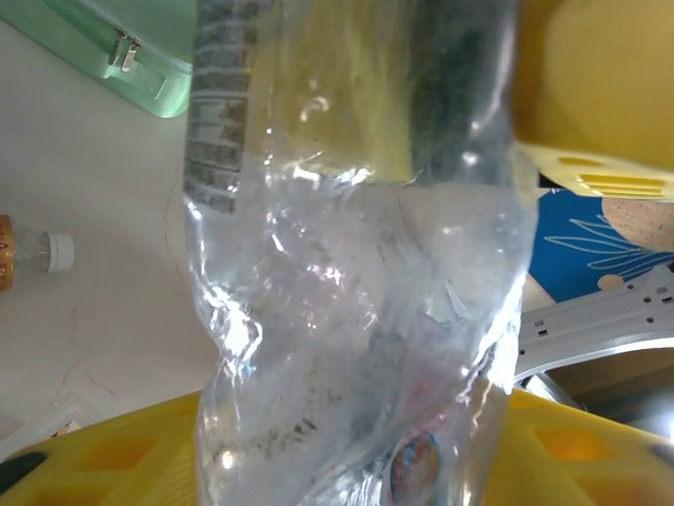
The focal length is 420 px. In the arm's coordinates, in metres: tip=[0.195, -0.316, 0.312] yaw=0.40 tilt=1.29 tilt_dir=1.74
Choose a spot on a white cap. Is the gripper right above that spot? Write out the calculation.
White cap: at (61, 252)
Going straight down, the gripper lands: below the image
Offset right in the image ≈ -0.092 m
Offset up in the image ≈ 0.186 m
Image right, in the arm's axes = (cos(yaw), sin(yaw)) = (cos(0.40), sin(0.40)) = (0.921, 0.389)
Image up, in the arm's axes = (-sin(yaw), cos(yaw)) = (-0.389, 0.921)
Move = offset right × image right + offset up × image up = -0.092 × (0.921, 0.389) + 0.186 × (-0.389, 0.921) = (-0.157, 0.136) m
Goal = tip + move = (0.195, -0.316) + (-0.157, 0.136) = (0.038, -0.180) m
Length of the move = √((-0.157)² + 0.136²) = 0.208 m
Lined up (within 0.02 m)? 0.208 ≥ 0.02, so no
